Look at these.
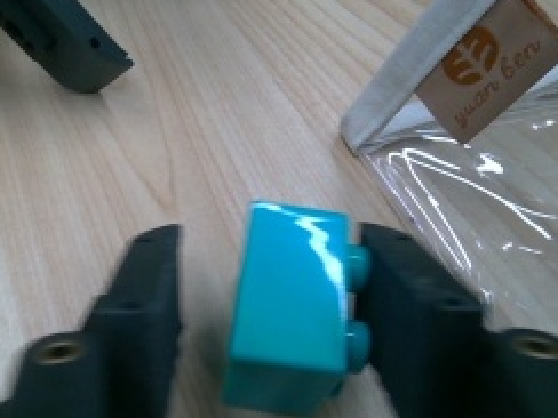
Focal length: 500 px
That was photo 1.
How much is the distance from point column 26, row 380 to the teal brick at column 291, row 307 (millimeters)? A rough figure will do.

38

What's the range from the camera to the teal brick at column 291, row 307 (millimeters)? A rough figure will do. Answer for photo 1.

76

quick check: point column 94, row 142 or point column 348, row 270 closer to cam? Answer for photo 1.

point column 348, row 270

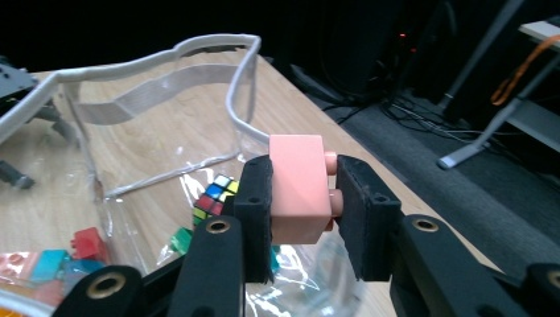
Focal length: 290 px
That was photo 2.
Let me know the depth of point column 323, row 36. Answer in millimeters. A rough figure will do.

1651

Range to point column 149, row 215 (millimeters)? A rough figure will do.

353

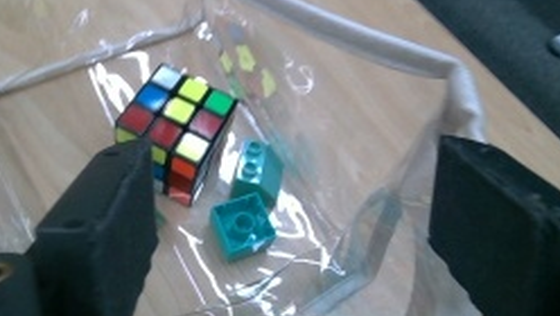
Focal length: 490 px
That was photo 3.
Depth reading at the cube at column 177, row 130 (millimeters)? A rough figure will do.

283

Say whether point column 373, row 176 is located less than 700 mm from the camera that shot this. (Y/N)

Y

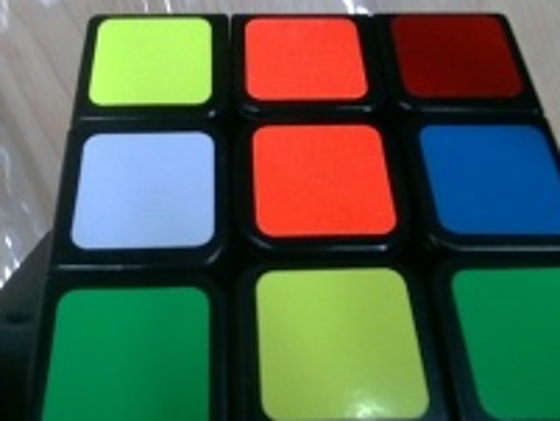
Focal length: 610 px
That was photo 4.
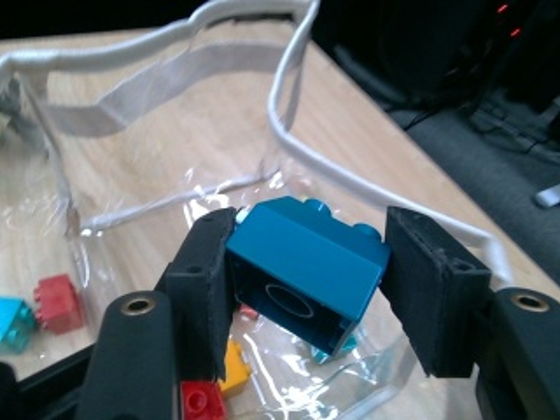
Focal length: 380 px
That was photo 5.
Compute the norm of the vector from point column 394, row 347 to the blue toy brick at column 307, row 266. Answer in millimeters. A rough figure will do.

279

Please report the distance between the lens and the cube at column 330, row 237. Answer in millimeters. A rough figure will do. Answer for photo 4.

73

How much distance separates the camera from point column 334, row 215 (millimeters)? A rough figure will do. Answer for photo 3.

346

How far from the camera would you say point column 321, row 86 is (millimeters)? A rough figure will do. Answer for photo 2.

1844

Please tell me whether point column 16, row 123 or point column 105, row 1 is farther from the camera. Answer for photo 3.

point column 105, row 1

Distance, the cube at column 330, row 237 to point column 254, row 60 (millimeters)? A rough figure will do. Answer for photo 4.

31

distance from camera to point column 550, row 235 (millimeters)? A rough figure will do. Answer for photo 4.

75

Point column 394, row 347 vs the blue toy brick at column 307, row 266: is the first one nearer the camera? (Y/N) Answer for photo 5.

N

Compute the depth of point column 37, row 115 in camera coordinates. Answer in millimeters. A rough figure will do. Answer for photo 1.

143

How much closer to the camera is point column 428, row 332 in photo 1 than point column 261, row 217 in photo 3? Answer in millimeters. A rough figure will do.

244

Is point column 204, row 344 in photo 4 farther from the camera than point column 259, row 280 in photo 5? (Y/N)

N

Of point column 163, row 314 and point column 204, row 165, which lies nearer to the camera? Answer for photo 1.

point column 163, row 314

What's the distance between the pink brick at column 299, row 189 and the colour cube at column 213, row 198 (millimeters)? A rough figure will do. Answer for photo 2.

242

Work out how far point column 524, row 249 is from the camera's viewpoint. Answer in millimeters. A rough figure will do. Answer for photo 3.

73

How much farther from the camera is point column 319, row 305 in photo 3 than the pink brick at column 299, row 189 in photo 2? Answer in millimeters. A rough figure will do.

211

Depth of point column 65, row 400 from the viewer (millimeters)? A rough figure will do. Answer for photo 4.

61

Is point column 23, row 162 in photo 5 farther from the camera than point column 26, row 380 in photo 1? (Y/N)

Y

